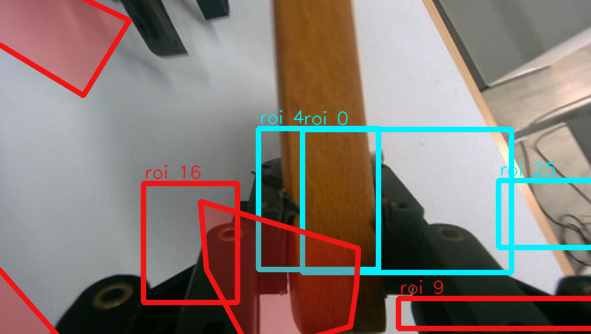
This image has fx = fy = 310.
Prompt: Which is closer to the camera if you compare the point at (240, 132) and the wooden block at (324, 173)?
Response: the wooden block at (324, 173)

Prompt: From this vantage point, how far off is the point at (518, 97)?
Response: 69.8 in

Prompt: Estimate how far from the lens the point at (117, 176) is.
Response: 7.7 in

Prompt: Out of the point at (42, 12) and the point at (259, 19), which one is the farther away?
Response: the point at (259, 19)

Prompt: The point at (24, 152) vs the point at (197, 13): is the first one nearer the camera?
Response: yes

